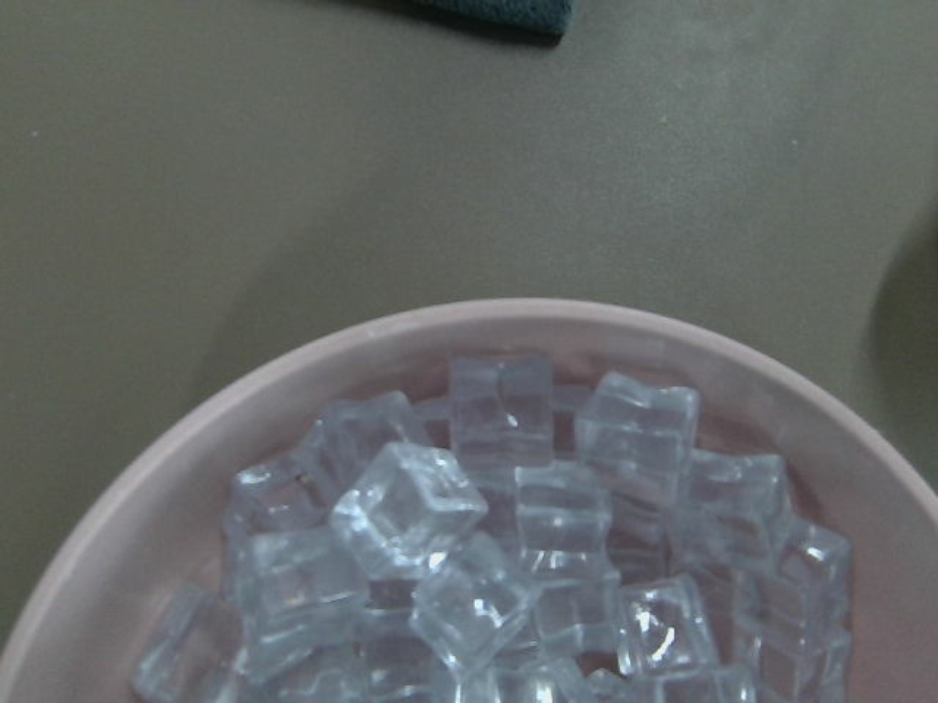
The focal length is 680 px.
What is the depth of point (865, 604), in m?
0.154
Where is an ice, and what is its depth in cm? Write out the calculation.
Position in the image: (412, 506)
Edges: (359, 560), (455, 459)
Apparent size = sqrt((455 - 359)^2 + (560 - 459)^2) = 139 px
True size: about 3.1 cm
Distance = focal length * true size / apparent size = 680 * 3.1 / 139 = 15.2 cm
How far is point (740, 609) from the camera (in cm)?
16.6
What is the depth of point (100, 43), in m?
0.226
